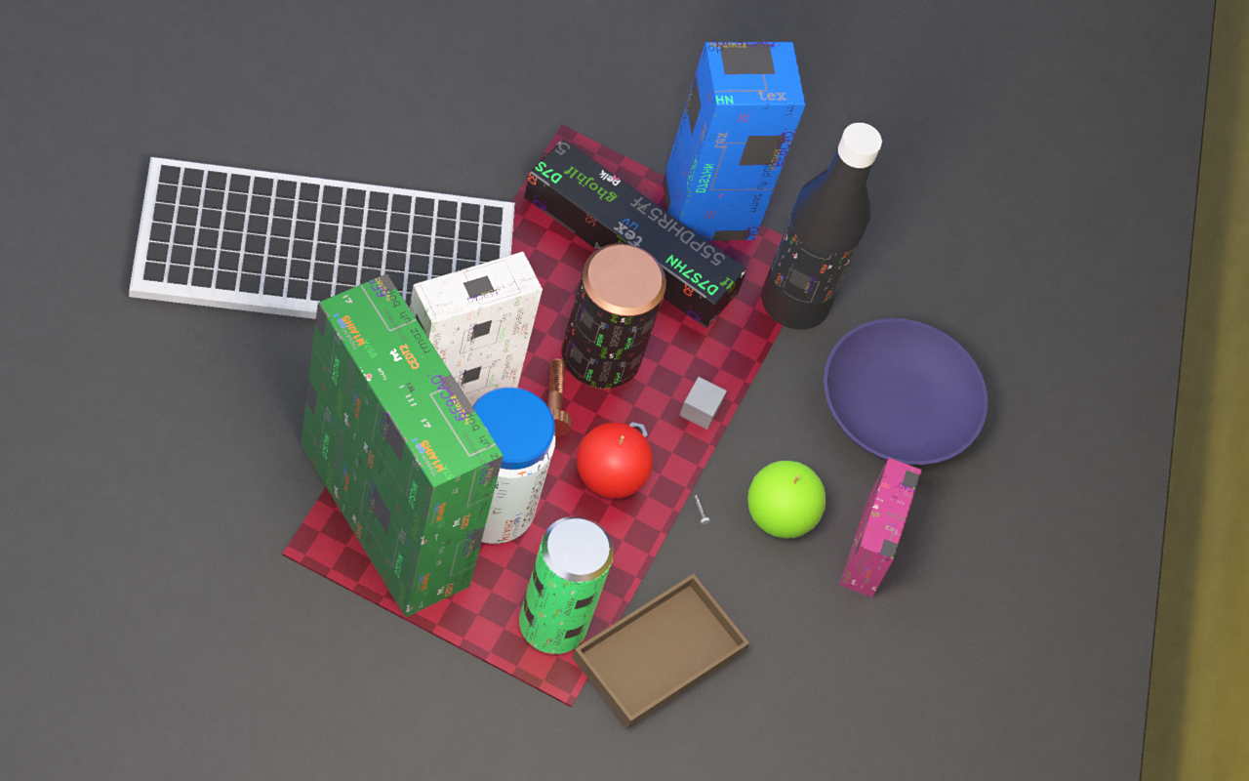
will need to grip the bowl at <905, 391>, how wide is it
Use m. Reply in plain English. -> The width across the bowl at <905, 391> works out to 0.14 m.
What's the distance to the bowl at <905, 391> from the camera position? Use m. Reply in plain English. -> The camera depth at the bowl at <905, 391> is 2.14 m.
Tell me how wide the bottle at <823, 234> is. Use m. Reply in plain English. -> For the bottle at <823, 234>, the width is 0.06 m.
